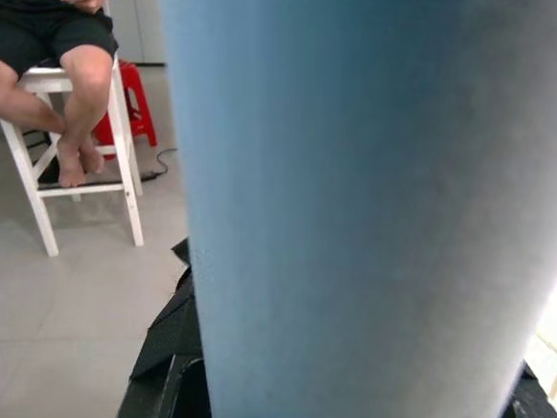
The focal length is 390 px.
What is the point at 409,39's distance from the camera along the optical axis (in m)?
0.04

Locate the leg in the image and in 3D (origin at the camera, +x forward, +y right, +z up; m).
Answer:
(352, 215), at (0.049, 0.009, -0.001)

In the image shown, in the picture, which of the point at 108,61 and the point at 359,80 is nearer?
the point at 359,80

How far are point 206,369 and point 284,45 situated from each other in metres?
0.05

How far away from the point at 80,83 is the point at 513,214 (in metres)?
1.18

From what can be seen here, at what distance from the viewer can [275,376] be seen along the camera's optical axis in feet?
0.20

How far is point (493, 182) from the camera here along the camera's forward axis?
0.154ft

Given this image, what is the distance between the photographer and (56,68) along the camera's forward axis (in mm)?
1043

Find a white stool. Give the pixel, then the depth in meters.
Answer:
[122, 139], 1.259 meters

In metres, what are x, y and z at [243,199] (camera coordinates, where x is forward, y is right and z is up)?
(0.051, -0.005, 0.001)

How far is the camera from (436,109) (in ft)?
0.15

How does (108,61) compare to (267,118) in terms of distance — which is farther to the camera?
(108,61)

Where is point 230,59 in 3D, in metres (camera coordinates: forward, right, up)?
(0.046, -0.006, 0.018)

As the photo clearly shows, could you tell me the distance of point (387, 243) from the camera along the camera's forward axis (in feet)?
0.16

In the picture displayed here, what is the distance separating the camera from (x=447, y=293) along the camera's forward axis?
51 mm

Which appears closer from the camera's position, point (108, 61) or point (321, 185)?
point (321, 185)

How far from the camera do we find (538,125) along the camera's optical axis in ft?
0.15

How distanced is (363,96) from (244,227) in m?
0.02

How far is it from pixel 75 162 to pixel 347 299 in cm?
137.6
